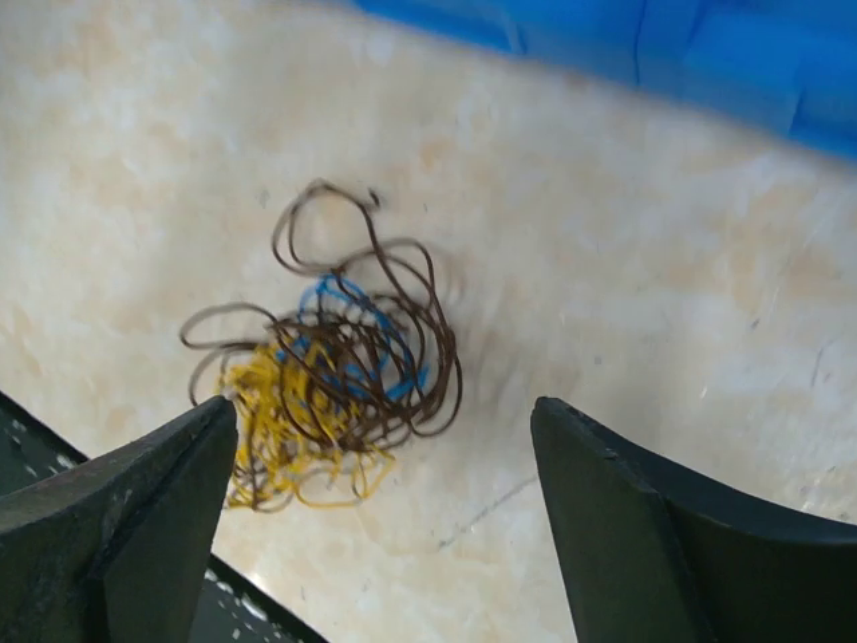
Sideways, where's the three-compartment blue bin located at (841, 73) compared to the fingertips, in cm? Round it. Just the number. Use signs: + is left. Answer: -11
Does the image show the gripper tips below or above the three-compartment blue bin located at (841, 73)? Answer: below
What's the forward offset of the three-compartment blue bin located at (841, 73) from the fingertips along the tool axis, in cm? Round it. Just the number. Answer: 5
